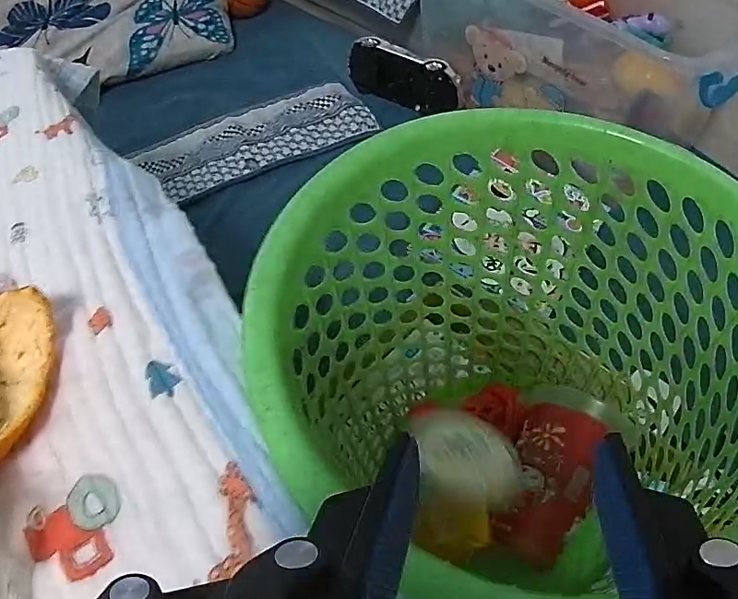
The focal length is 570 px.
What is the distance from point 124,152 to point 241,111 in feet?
0.62

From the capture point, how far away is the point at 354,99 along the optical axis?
0.81m

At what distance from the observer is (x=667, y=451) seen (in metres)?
0.33

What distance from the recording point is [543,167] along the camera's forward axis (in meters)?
0.31

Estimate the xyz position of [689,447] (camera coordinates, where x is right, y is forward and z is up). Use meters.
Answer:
(0.198, 0.309, -0.096)

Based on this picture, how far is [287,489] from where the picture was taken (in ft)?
0.58

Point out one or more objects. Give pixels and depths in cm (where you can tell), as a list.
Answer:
- green perforated basket (282, 325): 22.3 cm
- blurred pale round cup (462, 459): 31.4 cm
- orange peel (10, 371)

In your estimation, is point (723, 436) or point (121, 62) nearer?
point (723, 436)

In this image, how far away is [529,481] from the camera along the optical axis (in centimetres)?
34.8

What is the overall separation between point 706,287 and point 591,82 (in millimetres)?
374

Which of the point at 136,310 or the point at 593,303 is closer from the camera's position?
the point at 136,310

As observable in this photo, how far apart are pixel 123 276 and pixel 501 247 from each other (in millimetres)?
228

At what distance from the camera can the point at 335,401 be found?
0.970 ft

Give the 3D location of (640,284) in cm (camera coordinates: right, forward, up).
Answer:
(17.1, 33.1, 1.0)

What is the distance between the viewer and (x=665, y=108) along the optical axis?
543mm

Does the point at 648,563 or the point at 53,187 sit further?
the point at 53,187

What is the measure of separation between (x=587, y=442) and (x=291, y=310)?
22.4 cm

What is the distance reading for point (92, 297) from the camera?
225 mm
